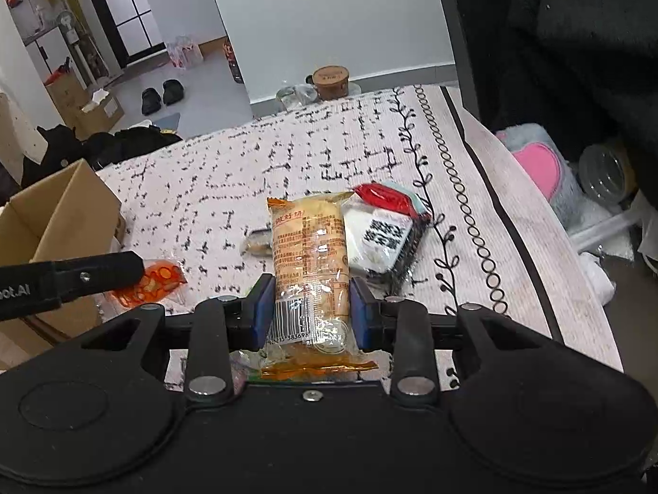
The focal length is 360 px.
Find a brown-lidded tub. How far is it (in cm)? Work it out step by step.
Position in the image: (330, 81)
Edge pixels: (313, 83), (348, 83)
Size in the image = 348 - 313 = 35 px
Physical size: about 12.4 cm
Distance from the camera = focal length * physical size / size in the image = 360 * 12.4 / 35 = 127.5 cm
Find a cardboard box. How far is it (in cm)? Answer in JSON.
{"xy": [60, 212], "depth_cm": 27.2}
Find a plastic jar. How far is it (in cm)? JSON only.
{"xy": [608, 169], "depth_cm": 25.3}
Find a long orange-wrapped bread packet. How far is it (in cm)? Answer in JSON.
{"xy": [310, 265], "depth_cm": 14.3}
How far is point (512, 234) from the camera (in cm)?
23.2
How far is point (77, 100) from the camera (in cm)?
175.0
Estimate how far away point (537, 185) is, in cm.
23.1
